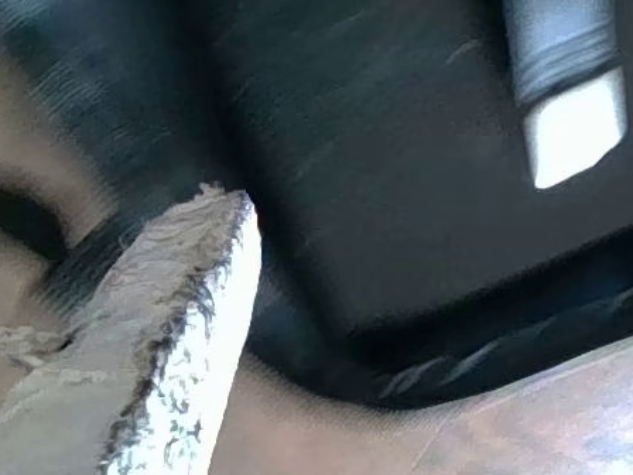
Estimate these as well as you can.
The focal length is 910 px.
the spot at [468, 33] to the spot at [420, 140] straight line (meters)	0.031
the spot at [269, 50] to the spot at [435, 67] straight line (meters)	0.042
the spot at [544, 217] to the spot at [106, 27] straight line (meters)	0.129
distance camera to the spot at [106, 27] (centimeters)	21.9
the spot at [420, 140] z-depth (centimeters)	24.9
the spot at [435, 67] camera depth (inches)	9.5
